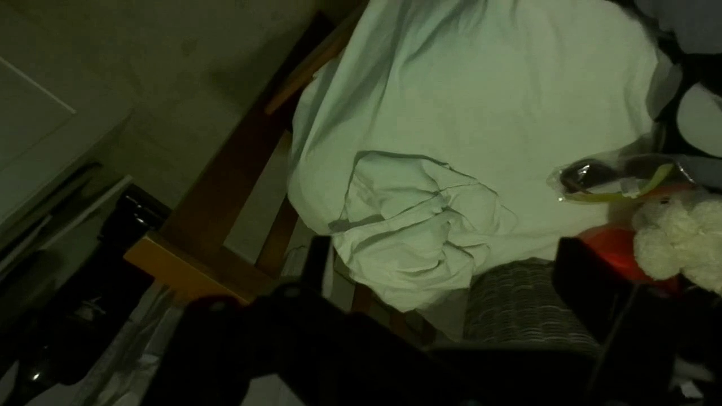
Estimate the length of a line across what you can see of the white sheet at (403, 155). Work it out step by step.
Actual span: about 40.5 cm
Endpoints: (291, 155), (586, 155)
Span in the image = 586 - 291 = 295 px
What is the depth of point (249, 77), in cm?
133.5
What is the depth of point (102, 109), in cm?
139.3
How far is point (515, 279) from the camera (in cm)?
62.9
